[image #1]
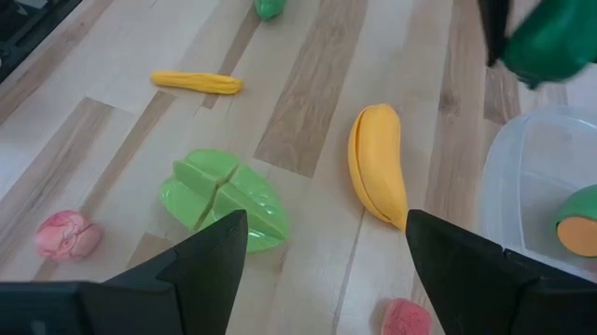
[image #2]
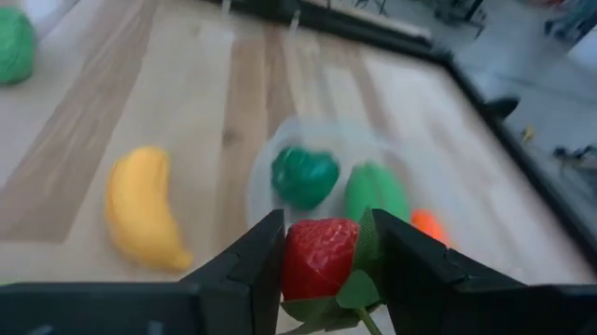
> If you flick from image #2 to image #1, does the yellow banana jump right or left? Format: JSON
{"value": "right"}
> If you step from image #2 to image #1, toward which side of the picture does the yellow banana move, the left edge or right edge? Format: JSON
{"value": "right edge"}
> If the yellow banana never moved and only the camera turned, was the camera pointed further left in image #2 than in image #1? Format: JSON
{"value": "no"}
